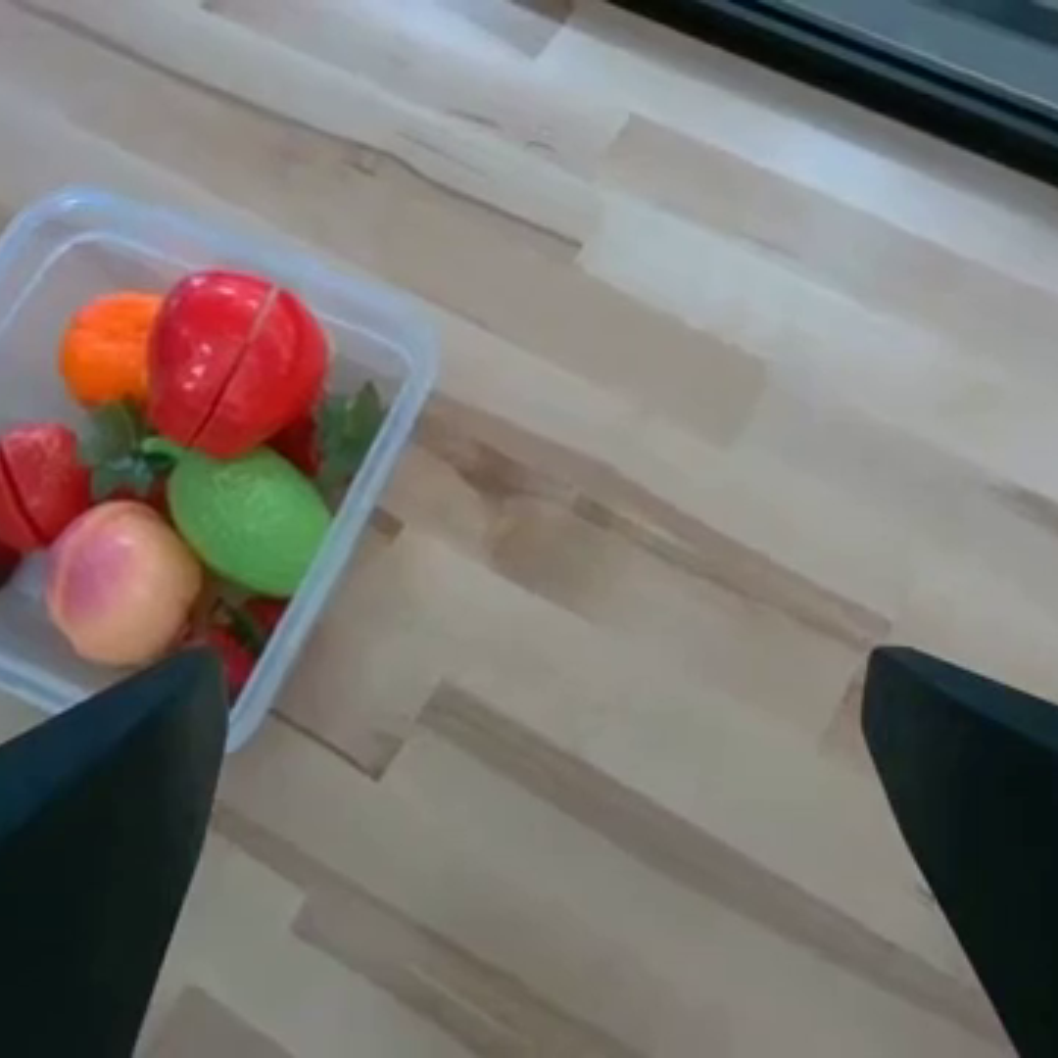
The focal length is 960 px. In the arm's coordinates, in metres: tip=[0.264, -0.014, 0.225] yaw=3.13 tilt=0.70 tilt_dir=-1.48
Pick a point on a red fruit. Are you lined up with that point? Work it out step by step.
Red fruit: pixel (236, 342)
Going straight down, the gripper lands at: (574, 806)
Error right in the picture ≈ -0.105 m
Error up in the picture ≈ 0.138 m
Picture right, in the arm's axes = (cos(yaw), sin(yaw)) = (cos(3.13), sin(3.13)) = (-1.000, 0.012)
Picture up, in the arm's axes = (-sin(yaw), cos(yaw)) = (-0.012, -1.000)
Move = error right × picture right + error up × picture up = -0.105 × (-1.000, 0.012) + 0.138 × (-0.012, -1.000) = (0.103, -0.139) m
Target = tip + move = (0.264, -0.014) + (0.103, -0.139) = (0.367, -0.153) m
Length of the move = √(0.103² + (-0.139)²) = 0.173 m
Lined up (within 0.02 m)? 0.173 ≥ 0.02, so no
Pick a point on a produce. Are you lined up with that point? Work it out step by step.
Produce: pixel (124, 577)
Going straight down, the gripper lands at: (574, 806)
Error right in the picture ≈ -0.149 m
Error up in the picture ≈ 0.071 m
Picture right, in the arm's axes = (cos(yaw), sin(yaw)) = (cos(3.13), sin(3.13)) = (-1.000, 0.012)
Picture up, in the arm's axes = (-sin(yaw), cos(yaw)) = (-0.012, -1.000)
Move = error right × picture right + error up × picture up = -0.149 × (-1.000, 0.012) + 0.071 × (-0.012, -1.000) = (0.148, -0.073) m
Target = tip + move = (0.264, -0.014) + (0.148, -0.073) = (0.412, -0.087) m
Length of the move = √(0.148² + (-0.073)²) = 0.165 m
Lined up (within 0.02 m)? 0.165 ≥ 0.02, so no
